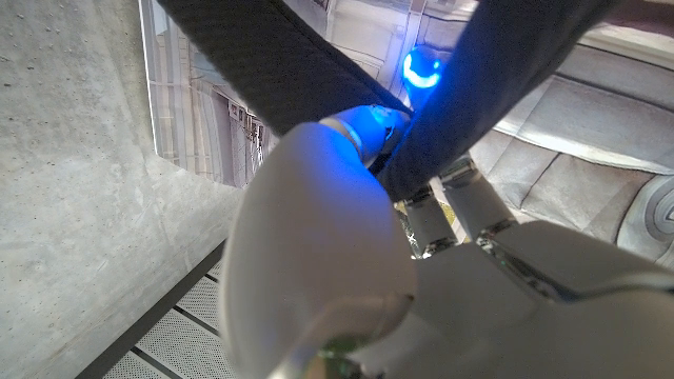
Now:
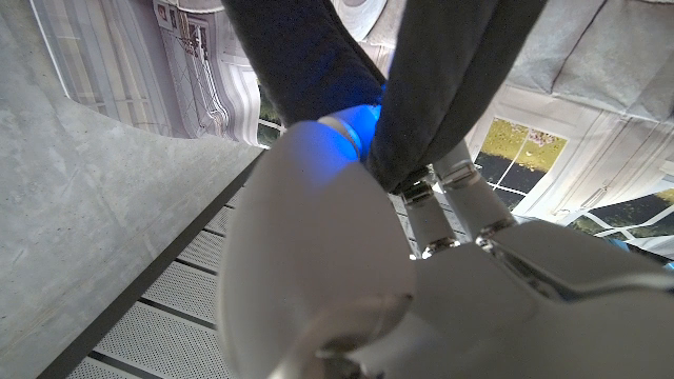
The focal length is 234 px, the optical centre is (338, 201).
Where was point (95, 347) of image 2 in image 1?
[136, 344]
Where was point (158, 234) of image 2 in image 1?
[195, 251]
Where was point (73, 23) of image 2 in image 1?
[171, 108]
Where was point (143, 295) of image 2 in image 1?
[177, 303]
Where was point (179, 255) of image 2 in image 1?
[209, 271]
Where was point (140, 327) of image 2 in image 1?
[170, 330]
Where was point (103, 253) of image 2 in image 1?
[154, 265]
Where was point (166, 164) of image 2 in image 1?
[211, 195]
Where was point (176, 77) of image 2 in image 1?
[235, 148]
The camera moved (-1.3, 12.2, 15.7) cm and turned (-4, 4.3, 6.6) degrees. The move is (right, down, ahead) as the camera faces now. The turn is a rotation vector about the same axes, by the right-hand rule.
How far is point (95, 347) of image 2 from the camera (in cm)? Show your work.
Same point in image 1: (136, 344)
Lens distortion: small, but non-square pixels can throw off triangulation
Depth by eye ≈ 86.4 cm
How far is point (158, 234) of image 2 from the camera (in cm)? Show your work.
Same point in image 1: (195, 251)
Lens distortion: small
With the camera's turn undone = (195, 251) rotated by (4, -4.3, -6.6) degrees = (178, 254)
Parallax in x = 178 - 158 = 20 px
Pixels from centre = 178 - 338 = -160 px
Depth = (focal length × move right - pixels from centre × move ahead) / parallax = (234 × (-1.3) - (-160) × 15.7) / 20 = (-304.2 - (-2512)) / 20 = 2207.8 / 20 = 110.4 cm
